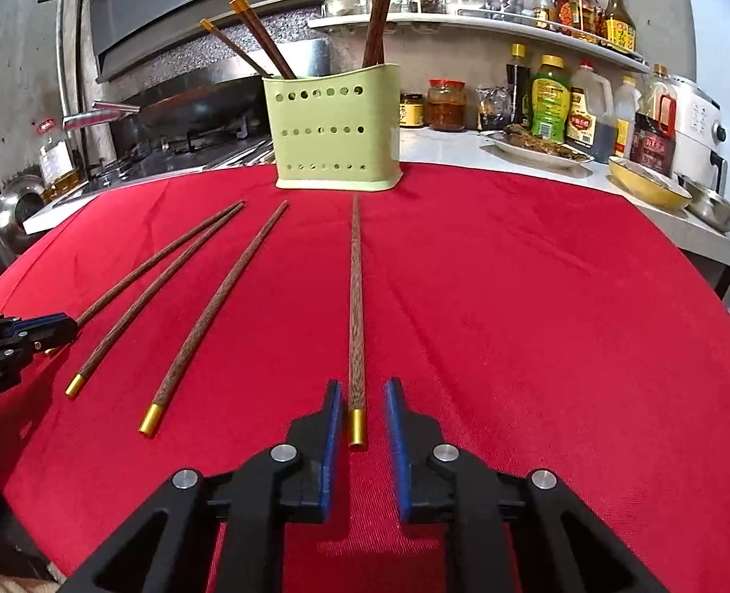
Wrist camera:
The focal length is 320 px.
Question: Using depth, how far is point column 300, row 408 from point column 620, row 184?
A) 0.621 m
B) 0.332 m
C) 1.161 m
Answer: A

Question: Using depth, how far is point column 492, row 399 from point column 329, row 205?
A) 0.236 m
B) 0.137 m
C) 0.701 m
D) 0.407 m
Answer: A

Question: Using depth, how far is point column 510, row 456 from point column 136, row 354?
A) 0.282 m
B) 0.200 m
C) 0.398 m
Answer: B

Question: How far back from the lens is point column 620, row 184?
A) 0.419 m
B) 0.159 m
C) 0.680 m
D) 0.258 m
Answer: A

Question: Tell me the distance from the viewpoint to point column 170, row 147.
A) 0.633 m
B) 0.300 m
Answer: A

